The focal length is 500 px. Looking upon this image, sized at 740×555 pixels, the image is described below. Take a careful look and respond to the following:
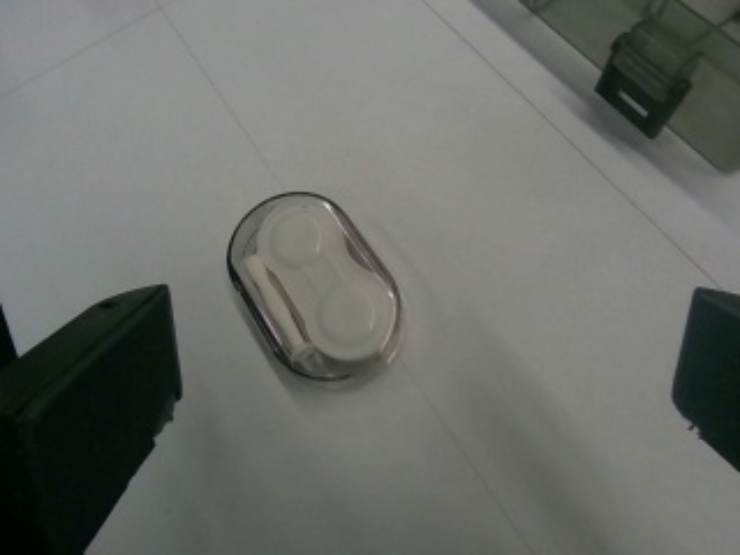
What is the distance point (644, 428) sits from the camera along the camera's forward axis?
0.458 feet

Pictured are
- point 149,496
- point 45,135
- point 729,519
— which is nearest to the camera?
point 729,519

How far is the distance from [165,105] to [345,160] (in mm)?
83

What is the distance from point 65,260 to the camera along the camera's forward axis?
18.6 centimetres

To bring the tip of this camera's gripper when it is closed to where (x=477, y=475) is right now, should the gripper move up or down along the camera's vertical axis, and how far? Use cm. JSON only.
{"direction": "down", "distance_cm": 5.0}

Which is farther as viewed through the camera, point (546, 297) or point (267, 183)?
point (267, 183)

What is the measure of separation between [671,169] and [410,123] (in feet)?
0.300

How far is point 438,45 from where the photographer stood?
0.653 ft

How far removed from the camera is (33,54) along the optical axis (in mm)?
228

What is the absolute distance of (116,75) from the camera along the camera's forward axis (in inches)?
8.55

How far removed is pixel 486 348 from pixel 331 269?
0.174ft

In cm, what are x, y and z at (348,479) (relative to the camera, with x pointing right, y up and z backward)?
(-0.6, -5.9, -14.6)

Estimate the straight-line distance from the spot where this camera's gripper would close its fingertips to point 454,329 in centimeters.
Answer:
4.9

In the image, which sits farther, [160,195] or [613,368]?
[160,195]

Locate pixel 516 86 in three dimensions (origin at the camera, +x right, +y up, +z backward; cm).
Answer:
(5.5, 7.2, -18.7)

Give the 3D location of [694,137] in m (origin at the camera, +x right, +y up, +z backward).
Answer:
(0.106, 0.045, -0.160)

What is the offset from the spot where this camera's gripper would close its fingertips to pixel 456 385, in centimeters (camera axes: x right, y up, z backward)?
(1.5, -2.6, -3.9)

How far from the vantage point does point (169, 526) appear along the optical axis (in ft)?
0.488

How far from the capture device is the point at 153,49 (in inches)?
8.64

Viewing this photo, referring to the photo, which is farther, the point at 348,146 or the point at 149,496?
the point at 348,146

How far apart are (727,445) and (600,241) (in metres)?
0.095

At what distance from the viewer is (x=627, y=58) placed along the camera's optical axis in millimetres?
154

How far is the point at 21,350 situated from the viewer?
174 mm

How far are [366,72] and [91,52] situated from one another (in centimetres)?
12.7

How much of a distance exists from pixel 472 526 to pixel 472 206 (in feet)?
0.325

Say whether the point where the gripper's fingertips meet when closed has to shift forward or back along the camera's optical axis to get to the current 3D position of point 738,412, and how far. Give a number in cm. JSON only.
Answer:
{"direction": "back", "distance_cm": 3.9}

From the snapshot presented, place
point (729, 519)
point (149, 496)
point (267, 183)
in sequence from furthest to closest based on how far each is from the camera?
point (267, 183) > point (149, 496) > point (729, 519)
